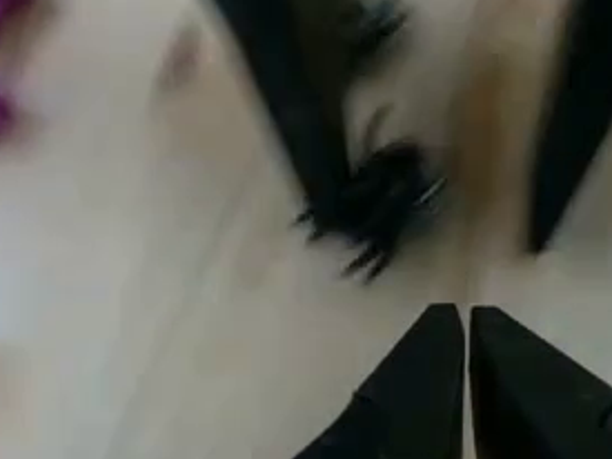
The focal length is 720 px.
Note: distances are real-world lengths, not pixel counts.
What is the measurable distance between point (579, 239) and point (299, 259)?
54 millimetres

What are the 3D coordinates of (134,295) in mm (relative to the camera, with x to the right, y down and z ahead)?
(-33, 13, 146)

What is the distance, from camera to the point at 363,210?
0.449 ft

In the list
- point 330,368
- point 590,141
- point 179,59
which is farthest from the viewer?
point 179,59

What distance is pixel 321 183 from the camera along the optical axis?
12.6cm

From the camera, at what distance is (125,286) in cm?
14.7

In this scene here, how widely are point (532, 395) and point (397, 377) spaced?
0.049ft

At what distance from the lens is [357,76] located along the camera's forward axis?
0.152 metres

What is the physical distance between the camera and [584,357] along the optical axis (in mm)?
123

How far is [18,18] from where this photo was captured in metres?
0.177

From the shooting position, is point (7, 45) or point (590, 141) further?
point (7, 45)

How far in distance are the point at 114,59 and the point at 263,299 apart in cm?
6.8

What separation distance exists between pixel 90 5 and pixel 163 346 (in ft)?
0.277

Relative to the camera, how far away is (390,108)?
0.148 m

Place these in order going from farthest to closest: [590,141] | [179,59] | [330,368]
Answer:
[179,59]
[330,368]
[590,141]

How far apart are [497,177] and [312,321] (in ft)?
0.149

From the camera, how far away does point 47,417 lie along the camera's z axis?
0.142 metres

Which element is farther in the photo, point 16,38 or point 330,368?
point 16,38

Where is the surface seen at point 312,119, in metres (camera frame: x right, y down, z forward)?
(0.001, -0.018, 0.118)

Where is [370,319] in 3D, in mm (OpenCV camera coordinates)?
(12, 17, 134)

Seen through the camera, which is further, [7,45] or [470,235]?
[7,45]

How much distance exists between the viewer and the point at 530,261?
0.429ft

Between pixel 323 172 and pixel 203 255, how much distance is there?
0.035m
